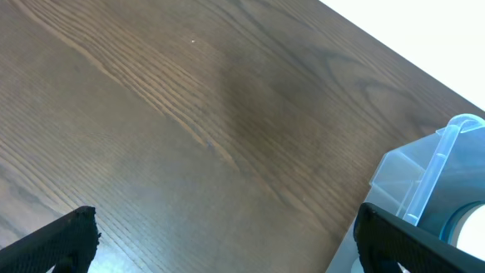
What's the z-distance of the container at [428, 180] from the camera? Reply in plain English.
That's 11.4 in.
L/R offset to the container at [428, 180] from the tips? Reply in plain English.
Probably 8.9 in right.
